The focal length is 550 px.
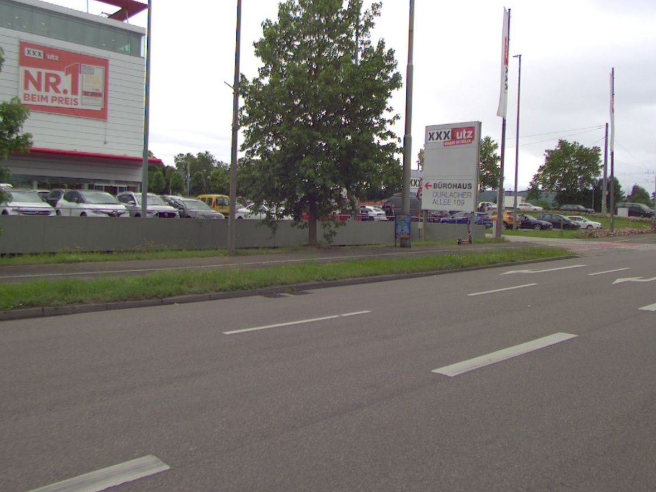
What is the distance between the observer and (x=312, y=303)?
9.95 m

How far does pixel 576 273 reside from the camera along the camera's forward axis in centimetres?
1554

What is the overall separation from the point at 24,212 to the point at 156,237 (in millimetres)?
5049

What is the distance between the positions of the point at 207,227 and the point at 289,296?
1388cm

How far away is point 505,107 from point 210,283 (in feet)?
69.7

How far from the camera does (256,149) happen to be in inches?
783

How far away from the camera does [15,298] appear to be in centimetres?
813

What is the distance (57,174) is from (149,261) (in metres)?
62.5

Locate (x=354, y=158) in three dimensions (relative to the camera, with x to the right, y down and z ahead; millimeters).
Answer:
(833, -2764, 18166)

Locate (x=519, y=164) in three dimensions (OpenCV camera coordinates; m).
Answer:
(14.84, -6.17, 44.52)

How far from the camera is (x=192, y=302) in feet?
32.0

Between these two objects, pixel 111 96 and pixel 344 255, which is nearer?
pixel 344 255

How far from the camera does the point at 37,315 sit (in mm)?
8106

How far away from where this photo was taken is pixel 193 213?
24.6 meters

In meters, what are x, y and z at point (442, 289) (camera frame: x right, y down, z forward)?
(2.40, 0.87, 12.07)

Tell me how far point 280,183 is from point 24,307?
11.2m

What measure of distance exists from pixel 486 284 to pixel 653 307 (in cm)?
364

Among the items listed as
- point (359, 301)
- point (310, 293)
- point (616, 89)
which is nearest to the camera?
point (359, 301)

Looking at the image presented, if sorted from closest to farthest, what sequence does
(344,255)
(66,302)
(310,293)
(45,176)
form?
(66,302) → (310,293) → (344,255) → (45,176)

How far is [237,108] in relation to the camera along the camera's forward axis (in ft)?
54.6

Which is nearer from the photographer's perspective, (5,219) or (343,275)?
(343,275)

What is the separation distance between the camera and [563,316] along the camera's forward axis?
8.82 meters

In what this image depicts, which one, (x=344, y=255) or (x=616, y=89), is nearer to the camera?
(x=344, y=255)
